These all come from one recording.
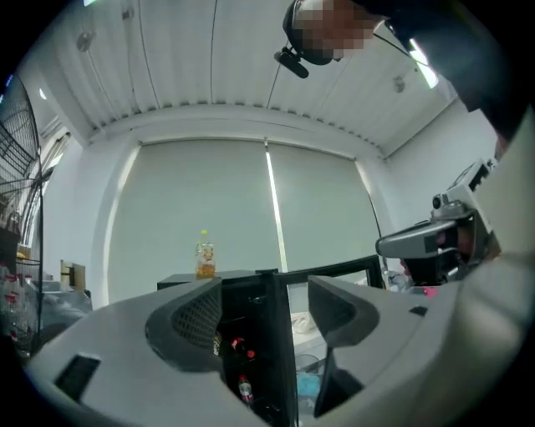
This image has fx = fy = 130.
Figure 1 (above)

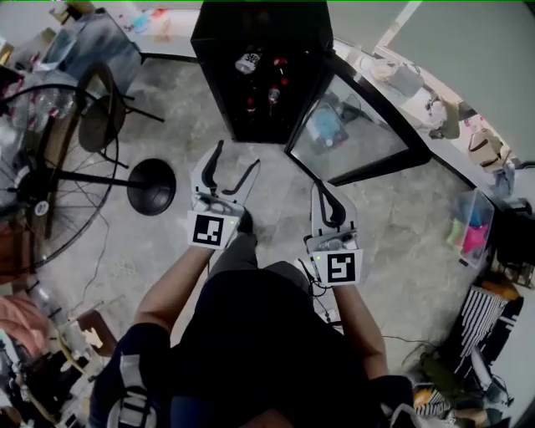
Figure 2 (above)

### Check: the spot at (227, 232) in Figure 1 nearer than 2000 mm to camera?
Yes

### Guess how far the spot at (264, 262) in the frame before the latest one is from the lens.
~1157 mm

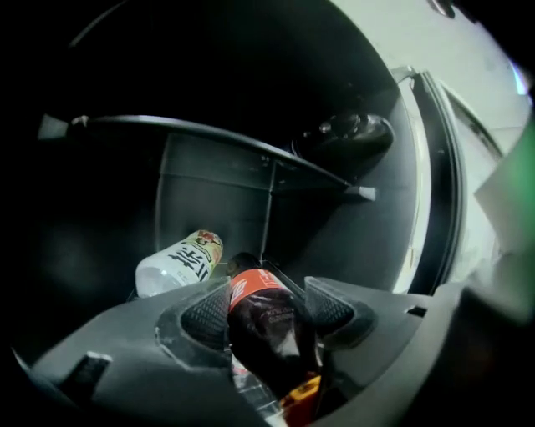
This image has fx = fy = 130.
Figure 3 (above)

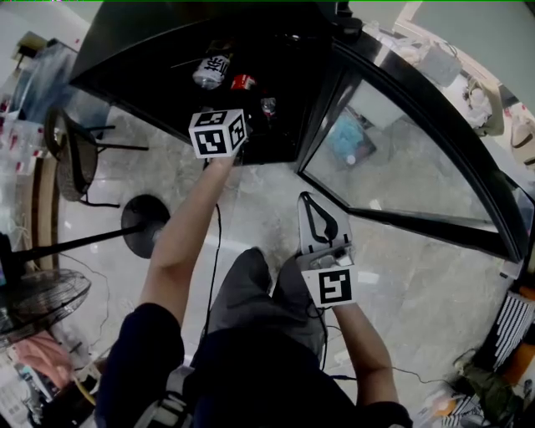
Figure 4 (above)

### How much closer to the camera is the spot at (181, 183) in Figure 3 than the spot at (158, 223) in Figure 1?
769 mm

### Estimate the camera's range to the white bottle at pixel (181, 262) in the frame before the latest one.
~142 mm

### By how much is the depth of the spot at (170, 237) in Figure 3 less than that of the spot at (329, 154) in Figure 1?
1693 mm

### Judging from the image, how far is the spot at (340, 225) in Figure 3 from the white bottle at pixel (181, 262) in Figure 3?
~240 mm

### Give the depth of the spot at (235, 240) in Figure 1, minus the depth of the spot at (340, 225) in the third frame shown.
985 mm

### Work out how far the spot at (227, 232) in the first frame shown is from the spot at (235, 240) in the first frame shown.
~109 mm

